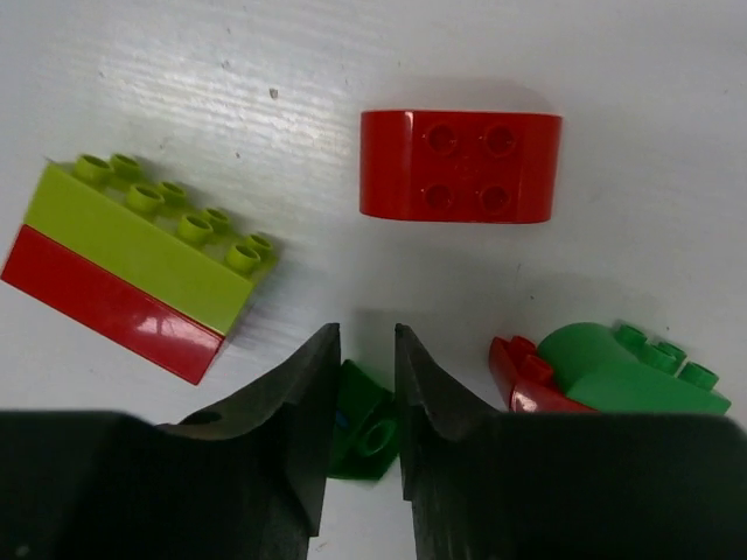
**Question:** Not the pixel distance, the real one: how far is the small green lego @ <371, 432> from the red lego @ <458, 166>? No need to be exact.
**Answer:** Measured point to point, the small green lego @ <371, 432> and the red lego @ <458, 166> are 9 centimetres apart.

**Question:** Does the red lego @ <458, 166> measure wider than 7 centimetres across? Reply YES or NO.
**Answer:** NO

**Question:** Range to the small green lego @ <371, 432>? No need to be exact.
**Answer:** In camera coordinates, the small green lego @ <371, 432> has a depth of 15 centimetres.

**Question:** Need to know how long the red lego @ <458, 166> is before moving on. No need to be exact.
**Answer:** At full length, the red lego @ <458, 166> measures close to 6 centimetres.

